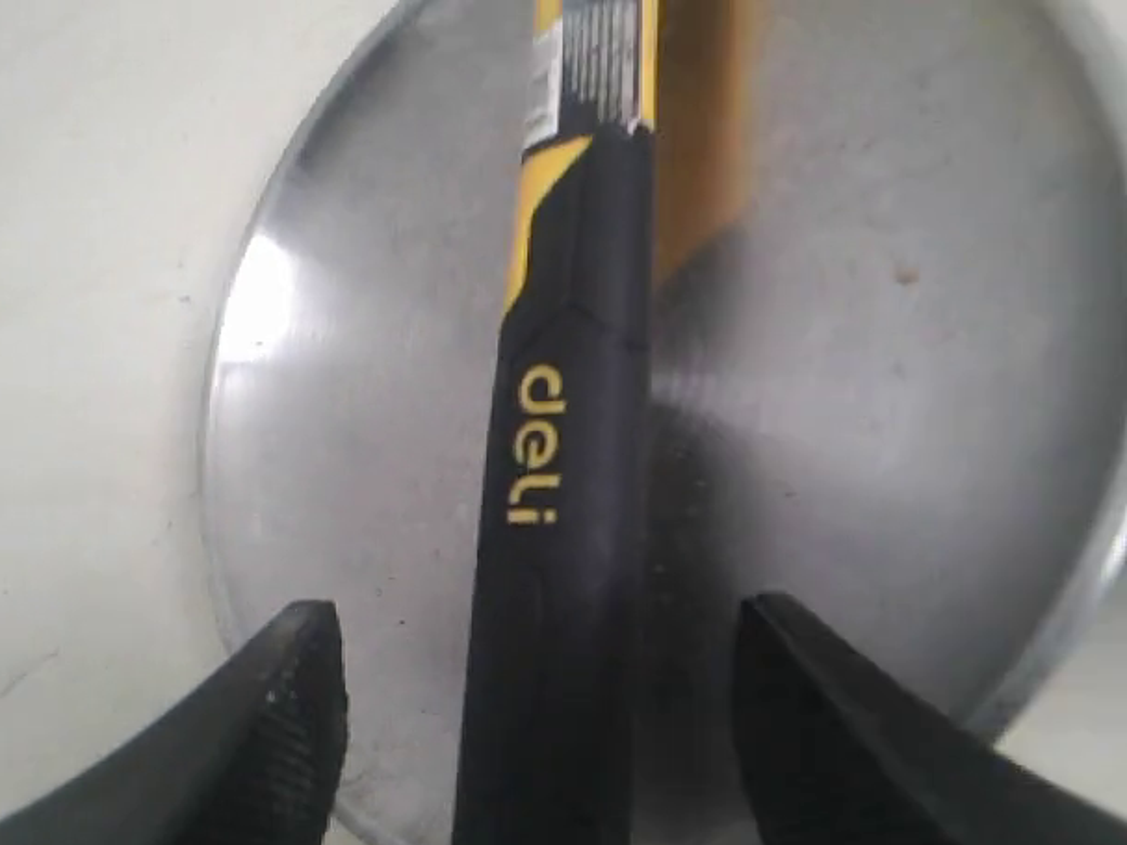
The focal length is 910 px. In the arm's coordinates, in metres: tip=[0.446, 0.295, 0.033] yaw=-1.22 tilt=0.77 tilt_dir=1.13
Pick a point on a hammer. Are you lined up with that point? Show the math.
Hammer: pixel (563, 559)
Going straight down, the gripper lands at: (541, 668)
Offset right in the image: about 0.008 m
Offset up in the image: about 0.014 m
Image right, in the arm's axes = (cos(yaw), sin(yaw)) = (cos(-1.22), sin(-1.22)) = (0.344, -0.939)
Image up, in the arm's axes = (-sin(yaw), cos(yaw)) = (0.939, 0.344)
Move = offset right * image right + offset up * image up = 0.008 * (0.344, -0.939) + 0.014 * (0.939, 0.344) = (0.016, -0.003) m
New position = tip + move = (0.446, 0.295) + (0.016, -0.003) = (0.462, 0.292) m
Length of the move = sqrt(0.016^2 + (-0.003)^2) = 0.016 m
Lined up (within 0.02 m)? 0.016 < 0.02, so yes
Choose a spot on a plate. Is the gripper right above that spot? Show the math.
Plate: pixel (829, 374)
Going straight down, the gripper lands at: (541, 668)
Offset right in the image: about 0.021 m
Offset up in the image: about 0.050 m
Image right, in the arm's axes = (cos(yaw), sin(yaw)) = (cos(-1.22), sin(-1.22)) = (0.344, -0.939)
Image up, in the arm's axes = (-sin(yaw), cos(yaw)) = (0.939, 0.344)
Move = offset right * image right + offset up * image up = 0.021 * (0.344, -0.939) + 0.050 * (0.939, 0.344) = (0.054, -0.003) m
New position = tip + move = (0.446, 0.295) + (0.054, -0.003) = (0.500, 0.292) m
Length of the move = sqrt(0.054^2 + (-0.003)^2) = 0.054 m
Lined up (within 0.02 m)? 0.054 >= 0.02, so no
